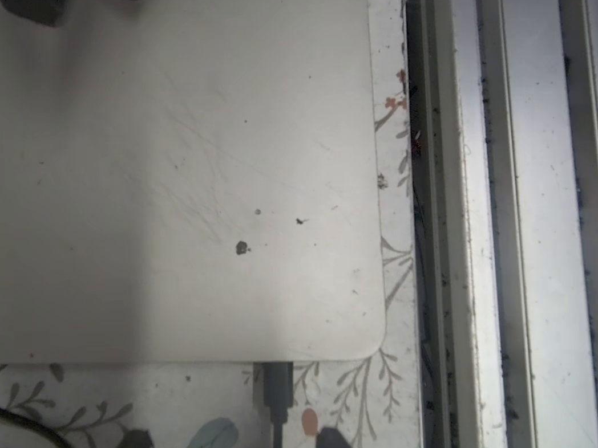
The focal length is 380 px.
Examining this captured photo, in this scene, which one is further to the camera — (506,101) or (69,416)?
(506,101)

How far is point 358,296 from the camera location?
4.82 inches

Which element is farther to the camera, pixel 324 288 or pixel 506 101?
pixel 506 101

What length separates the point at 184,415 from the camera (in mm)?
123

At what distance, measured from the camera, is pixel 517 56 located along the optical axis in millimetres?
151

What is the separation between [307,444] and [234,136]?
0.099 metres

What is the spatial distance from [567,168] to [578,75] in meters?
0.033

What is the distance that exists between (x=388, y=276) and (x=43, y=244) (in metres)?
0.116

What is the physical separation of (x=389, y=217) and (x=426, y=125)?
0.125 ft

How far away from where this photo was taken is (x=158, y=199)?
0.120m

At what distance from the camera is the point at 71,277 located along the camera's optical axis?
11.4 cm

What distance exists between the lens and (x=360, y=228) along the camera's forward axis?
12.5cm

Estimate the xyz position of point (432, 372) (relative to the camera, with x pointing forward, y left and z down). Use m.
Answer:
(0.142, -0.045, 0.049)

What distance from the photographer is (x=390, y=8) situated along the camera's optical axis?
0.148 metres

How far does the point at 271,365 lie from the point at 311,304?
23mm

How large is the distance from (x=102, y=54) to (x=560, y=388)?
186 millimetres

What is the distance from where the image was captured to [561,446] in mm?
136

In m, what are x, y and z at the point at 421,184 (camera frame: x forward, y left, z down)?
(0.150, -0.044, -0.013)

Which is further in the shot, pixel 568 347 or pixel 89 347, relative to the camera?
pixel 568 347

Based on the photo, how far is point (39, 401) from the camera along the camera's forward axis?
0.392 feet

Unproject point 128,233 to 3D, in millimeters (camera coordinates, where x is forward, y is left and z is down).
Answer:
(118, 56, 3)
